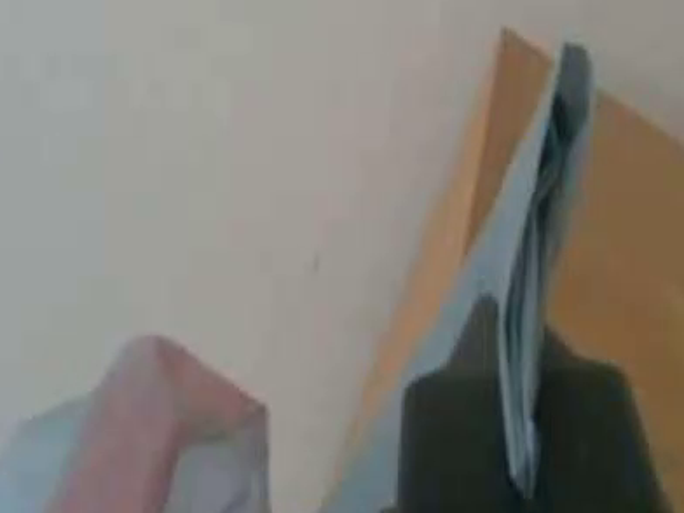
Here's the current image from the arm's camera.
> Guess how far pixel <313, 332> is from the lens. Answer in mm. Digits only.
511
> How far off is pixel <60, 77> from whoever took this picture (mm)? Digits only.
489
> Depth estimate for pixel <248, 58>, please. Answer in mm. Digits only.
463
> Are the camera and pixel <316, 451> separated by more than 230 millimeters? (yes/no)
Yes
